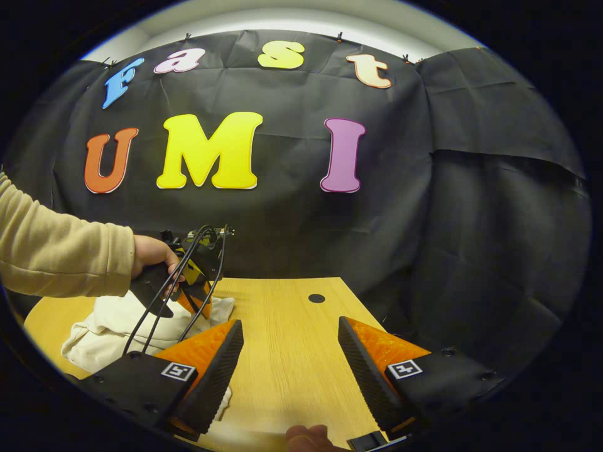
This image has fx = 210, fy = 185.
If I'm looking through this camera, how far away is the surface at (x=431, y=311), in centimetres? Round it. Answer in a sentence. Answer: From the viewpoint of this photo, the surface at (x=431, y=311) is 60 cm away.
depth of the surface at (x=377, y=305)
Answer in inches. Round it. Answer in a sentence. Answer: The surface at (x=377, y=305) sits 34 in from the camera.
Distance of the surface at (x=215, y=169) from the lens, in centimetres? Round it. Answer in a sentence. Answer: The surface at (x=215, y=169) appears at a camera distance of 60 cm.
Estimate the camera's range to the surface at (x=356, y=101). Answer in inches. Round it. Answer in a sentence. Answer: In this image, the depth of the surface at (x=356, y=101) is roughly 25 in.
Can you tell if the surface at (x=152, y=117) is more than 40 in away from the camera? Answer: no
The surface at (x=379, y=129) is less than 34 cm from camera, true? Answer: no
